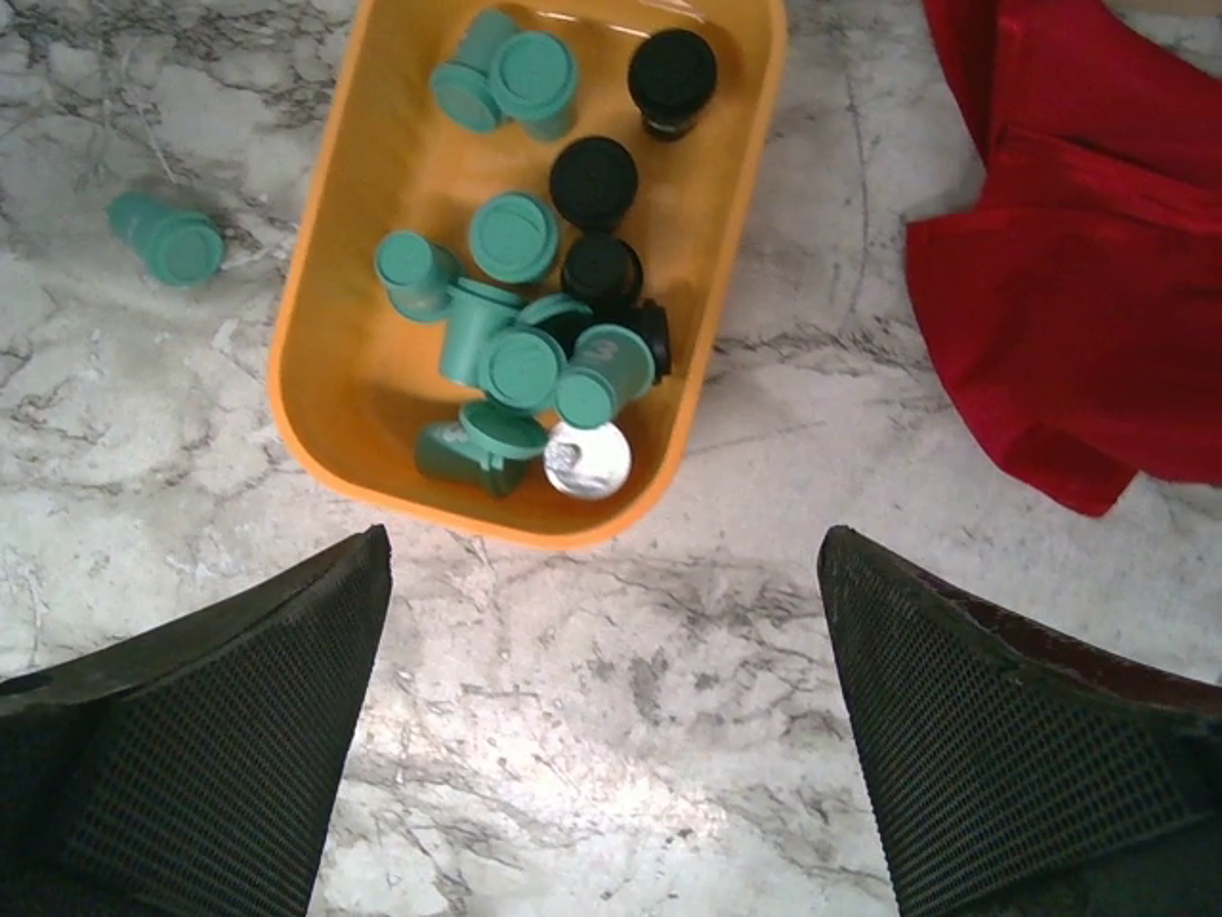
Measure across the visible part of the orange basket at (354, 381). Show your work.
True span ≈ 16.2 cm
Edge pixels: (313, 186), (724, 291)
Apparent span = √((724 - 313)² + (291 - 186)²) = 424 px
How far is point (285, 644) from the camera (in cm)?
10.1
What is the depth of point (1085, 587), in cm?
32.5
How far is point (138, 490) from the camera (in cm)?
36.0
